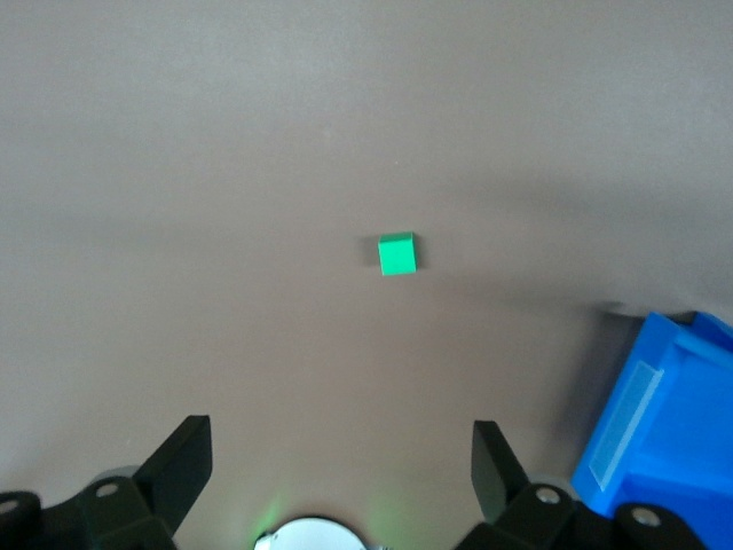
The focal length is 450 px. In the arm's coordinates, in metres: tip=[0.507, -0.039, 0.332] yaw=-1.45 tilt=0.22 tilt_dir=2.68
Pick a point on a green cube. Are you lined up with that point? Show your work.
Green cube: at (397, 258)
Going straight down, the gripper lands at: (396, 261)
Gap right in the image ~ 0.002 m
Gap up in the image ~ 0.004 m
Image right, in the arm's axes = (cos(yaw), sin(yaw)) = (cos(-1.45), sin(-1.45)) = (0.121, -0.993)
Image up, in the arm's axes = (-sin(yaw), cos(yaw)) = (0.993, 0.121)
Move = gap right * image right + gap up * image up = 0.002 * (0.121, -0.993) + 0.004 * (0.993, 0.121) = (0.004, -0.002) m
Goal = tip + move = (0.507, -0.039) + (0.004, -0.002) = (0.511, -0.041) m
Length of the move = sqrt(0.004**2 + (-0.002)**2) = 0.004 m
Lined up (within 0.02 m)? 0.004 < 0.02, so yes
